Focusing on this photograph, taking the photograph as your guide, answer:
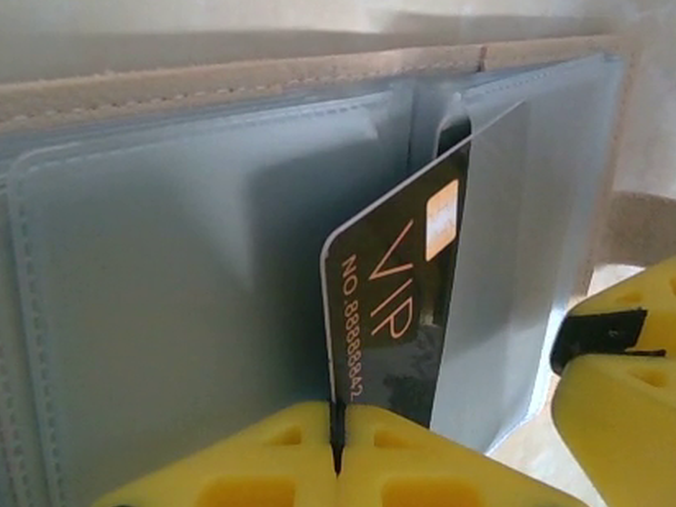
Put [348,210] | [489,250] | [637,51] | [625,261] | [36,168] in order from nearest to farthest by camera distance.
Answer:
[36,168] → [348,210] → [489,250] → [637,51] → [625,261]

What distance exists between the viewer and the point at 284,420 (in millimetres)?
85

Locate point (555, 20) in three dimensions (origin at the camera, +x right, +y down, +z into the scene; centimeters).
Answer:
(4.4, -4.7, 12.8)

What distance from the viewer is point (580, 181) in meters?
0.152

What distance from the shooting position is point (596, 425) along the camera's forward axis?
11.5 cm

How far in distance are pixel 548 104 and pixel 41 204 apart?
0.097 m

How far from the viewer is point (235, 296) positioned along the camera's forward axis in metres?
0.097

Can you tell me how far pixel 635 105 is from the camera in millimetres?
165

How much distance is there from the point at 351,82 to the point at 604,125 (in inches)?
3.25

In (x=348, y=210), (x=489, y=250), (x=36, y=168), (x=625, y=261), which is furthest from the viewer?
(x=625, y=261)

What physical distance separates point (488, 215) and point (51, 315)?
3.02 inches

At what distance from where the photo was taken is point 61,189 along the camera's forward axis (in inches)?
2.95

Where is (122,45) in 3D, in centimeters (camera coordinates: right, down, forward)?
(-2.5, -2.4, 7.3)

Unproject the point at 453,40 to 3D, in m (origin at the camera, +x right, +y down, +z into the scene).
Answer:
(0.020, -0.037, 0.110)

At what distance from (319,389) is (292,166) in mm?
43

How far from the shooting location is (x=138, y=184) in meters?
0.081

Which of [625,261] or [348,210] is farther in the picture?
[625,261]

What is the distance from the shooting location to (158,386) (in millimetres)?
93

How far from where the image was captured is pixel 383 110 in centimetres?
10.0

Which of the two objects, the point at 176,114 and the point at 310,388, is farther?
the point at 310,388

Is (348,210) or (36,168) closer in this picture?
(36,168)

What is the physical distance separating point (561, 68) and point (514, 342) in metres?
0.063
